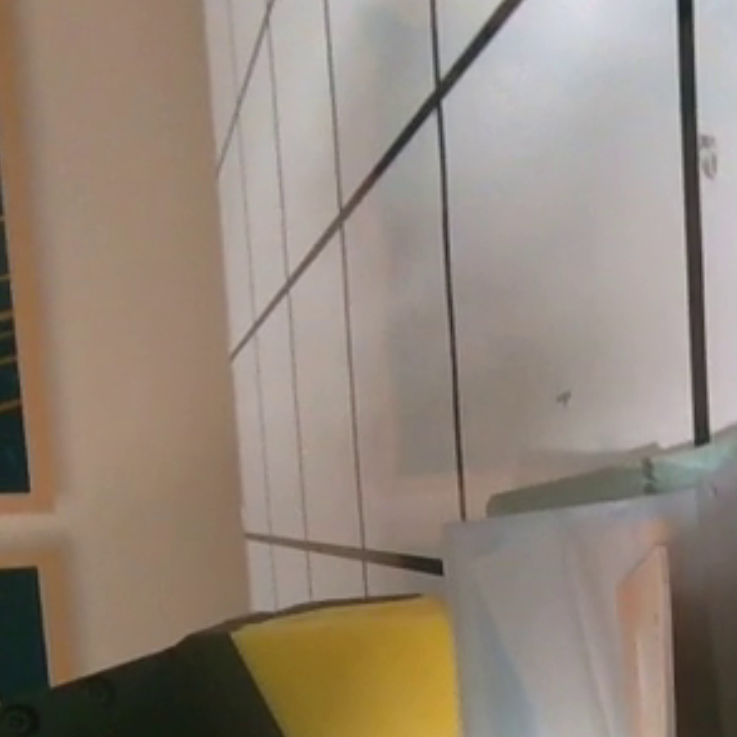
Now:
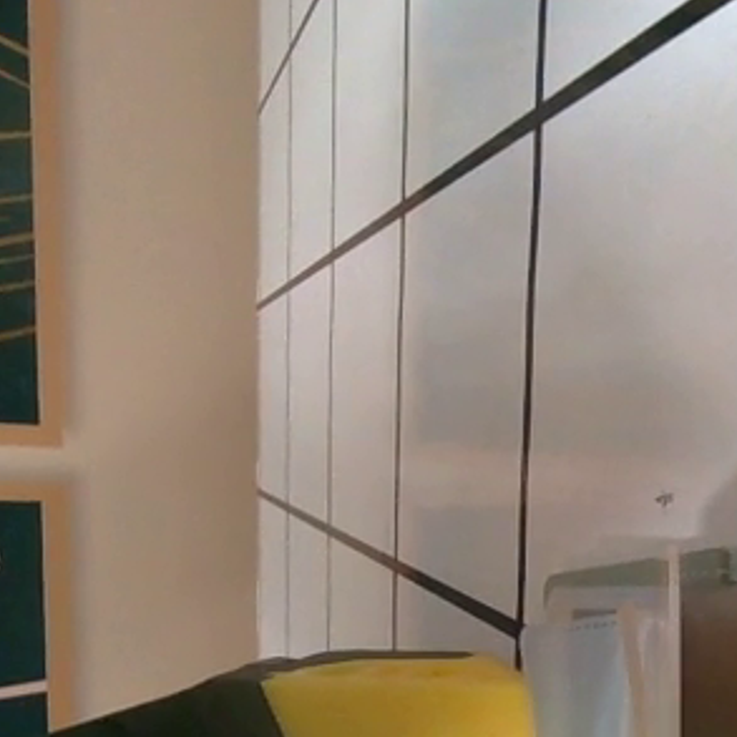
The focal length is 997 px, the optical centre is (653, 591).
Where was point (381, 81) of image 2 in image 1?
[313, 109]
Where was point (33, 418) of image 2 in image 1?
[24, 487]
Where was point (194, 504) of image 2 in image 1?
[186, 556]
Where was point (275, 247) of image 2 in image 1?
[240, 297]
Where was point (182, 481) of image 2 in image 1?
[172, 535]
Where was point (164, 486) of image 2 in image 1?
[155, 541]
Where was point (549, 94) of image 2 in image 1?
[445, 71]
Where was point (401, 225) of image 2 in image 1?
[340, 235]
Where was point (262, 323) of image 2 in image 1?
[236, 371]
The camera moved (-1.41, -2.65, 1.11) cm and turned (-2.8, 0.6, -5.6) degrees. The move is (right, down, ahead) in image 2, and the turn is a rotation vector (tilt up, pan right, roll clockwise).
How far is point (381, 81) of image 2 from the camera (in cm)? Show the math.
Match in image 1: (313, 109)
Lens distortion: small
With the camera's turn undone = (313, 109) rotated by (2.8, -0.6, 5.6) degrees = (345, 13)
Parallax in y = 13 - 81 = -68 px
Pixels from centre = 13 - 591 = -578 px
Depth = (focal length × move down - pixels from centre × move ahead) / parallax = (997 × (-2.65) - (-578) × 1.11) / (-68) = (-2642.05 - (-641.58)) / (-68) = -2000.47 / (-68) = 29.4 cm
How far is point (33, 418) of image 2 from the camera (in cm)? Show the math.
Match in image 1: (24, 487)
Lens distortion: small
With the camera's turn undone = (24, 487) rotated by (2.8, -0.6, 5.6) degrees = (20, 374)
Parallax in y = 374 - 418 = -44 px
Pixels from centre = 374 - 591 = -217 px
Depth = (focal length × move down - pixels from centre × move ahead) / parallax = (997 × (-2.65) - (-217) × 1.11) / (-44) = (-2642.05 - (-240.87)) / (-44) = -2401.18 / (-44) = 54.6 cm
